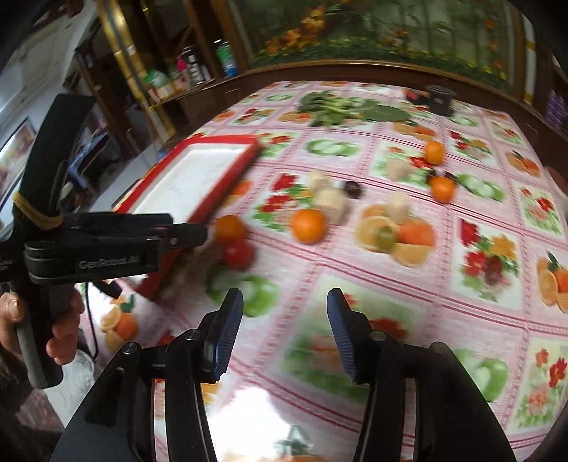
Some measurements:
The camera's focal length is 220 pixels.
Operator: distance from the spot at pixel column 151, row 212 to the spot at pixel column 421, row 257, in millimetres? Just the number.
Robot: 388
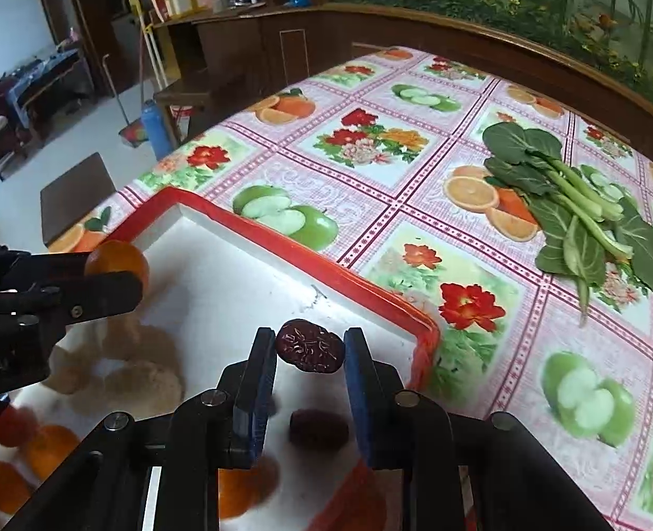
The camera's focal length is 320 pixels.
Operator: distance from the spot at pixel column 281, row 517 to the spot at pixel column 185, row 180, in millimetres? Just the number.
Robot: 248
